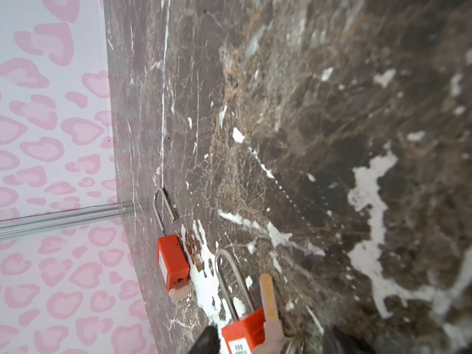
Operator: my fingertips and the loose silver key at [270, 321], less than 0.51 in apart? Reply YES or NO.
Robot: NO
